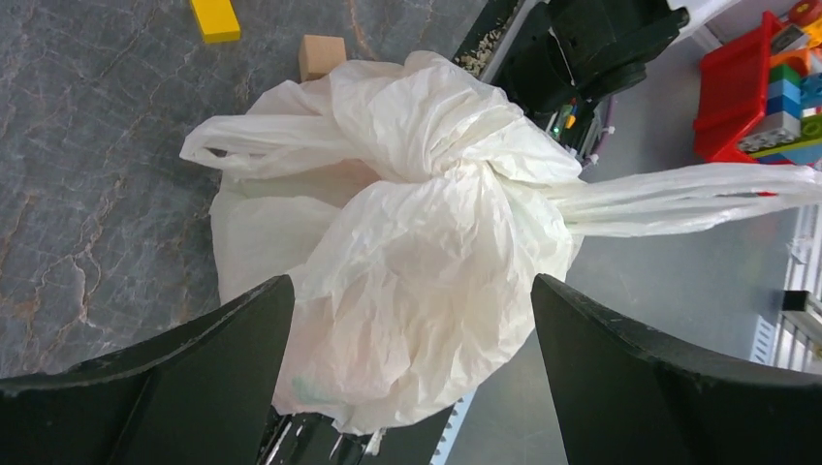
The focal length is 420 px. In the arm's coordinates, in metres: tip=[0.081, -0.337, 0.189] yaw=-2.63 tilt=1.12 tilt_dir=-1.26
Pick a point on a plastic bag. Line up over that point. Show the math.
Plastic bag: pixel (400, 196)
Going straight down, the gripper lands at: (364, 294)
Offset right in the picture ≈ 0.002 m
Offset up in the picture ≈ 0.038 m
Picture right, in the arm's axes = (cos(yaw), sin(yaw)) = (cos(-2.63), sin(-2.63)) = (-0.872, -0.490)
Picture up, in the arm's axes = (-sin(yaw), cos(yaw)) = (0.490, -0.872)
Move = offset right * picture right + offset up * picture up = 0.002 * (-0.872, -0.490) + 0.038 * (0.490, -0.872) = (0.017, -0.034) m
Target = tip + move = (0.081, -0.337) + (0.017, -0.034) = (0.098, -0.371) m
Length of the move = sqrt(0.017^2 + (-0.034)^2) = 0.038 m
Lined up to begin with (within 0.02 m)? 0.038 >= 0.02, so no
